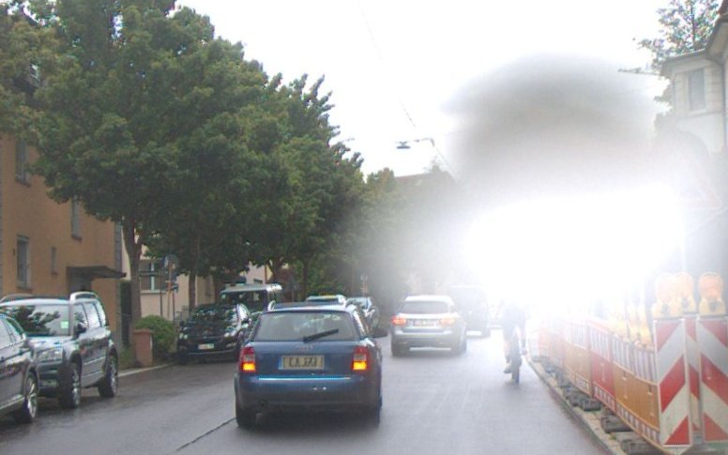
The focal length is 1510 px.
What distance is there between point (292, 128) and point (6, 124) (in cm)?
3116

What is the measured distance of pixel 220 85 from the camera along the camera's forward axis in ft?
129

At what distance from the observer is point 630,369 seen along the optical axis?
53.1ft

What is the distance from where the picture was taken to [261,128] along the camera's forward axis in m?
46.2

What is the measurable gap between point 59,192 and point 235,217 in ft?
35.8

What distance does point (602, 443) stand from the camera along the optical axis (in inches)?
629

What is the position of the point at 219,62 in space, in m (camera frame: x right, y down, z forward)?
(-3.66, -3.98, 38.81)

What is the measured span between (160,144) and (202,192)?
15.0ft

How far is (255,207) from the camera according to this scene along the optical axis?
48.0 metres

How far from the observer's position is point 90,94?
38325 mm

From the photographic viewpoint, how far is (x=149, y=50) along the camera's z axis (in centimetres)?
3838

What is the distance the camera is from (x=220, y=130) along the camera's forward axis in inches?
1515

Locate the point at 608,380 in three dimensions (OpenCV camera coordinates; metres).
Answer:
(2.98, 1.78, 18.34)

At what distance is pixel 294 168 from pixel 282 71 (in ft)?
23.9

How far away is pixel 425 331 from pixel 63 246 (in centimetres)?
1299

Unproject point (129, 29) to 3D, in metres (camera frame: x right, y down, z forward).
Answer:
(-5.85, -4.71, 38.36)

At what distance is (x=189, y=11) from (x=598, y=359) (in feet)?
76.4

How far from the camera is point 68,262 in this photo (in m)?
45.5
